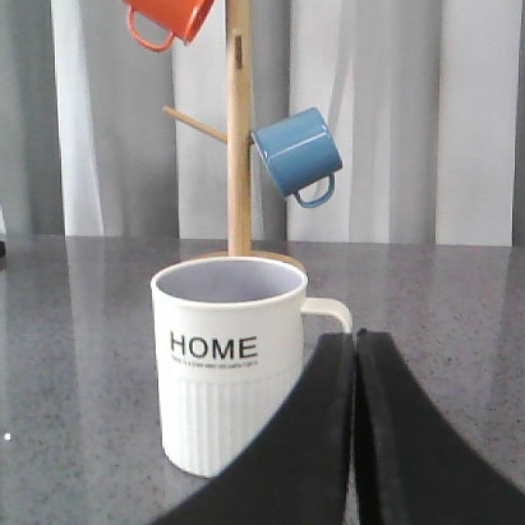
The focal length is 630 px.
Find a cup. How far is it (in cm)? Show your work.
Position in the image: (230, 340)
Edge pixels: (159, 405), (288, 264)
Size in the image = sqrt((288 - 159)^2 + (405 - 264)^2) = 191 px
Physical size: about 10.2 cm
Distance = focal length * physical size / size in the image = 630 * 10.2 / 191 = 33.6 cm
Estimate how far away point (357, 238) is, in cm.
79.8
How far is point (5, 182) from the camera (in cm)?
77.1
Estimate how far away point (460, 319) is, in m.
0.562
